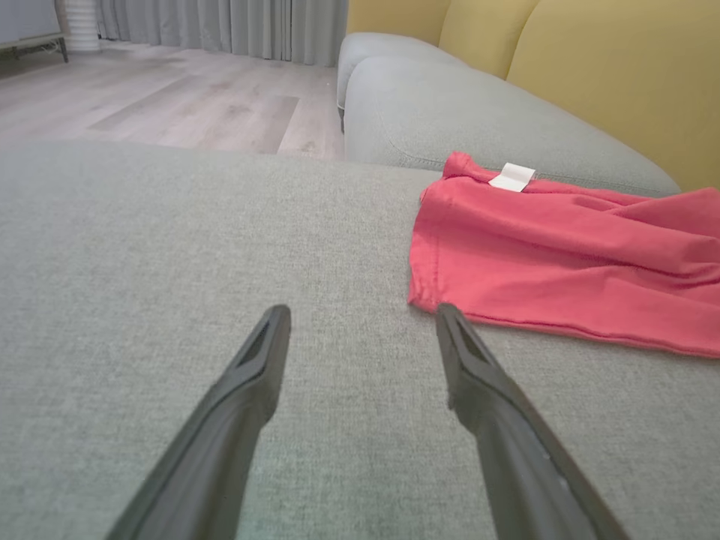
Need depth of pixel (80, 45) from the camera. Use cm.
239.8 cm

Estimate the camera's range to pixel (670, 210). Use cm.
27.4 cm

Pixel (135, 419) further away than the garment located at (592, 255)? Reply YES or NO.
NO

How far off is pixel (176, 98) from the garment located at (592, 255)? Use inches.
82.4 in

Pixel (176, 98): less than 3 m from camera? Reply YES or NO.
YES

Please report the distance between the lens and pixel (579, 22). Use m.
1.053 m

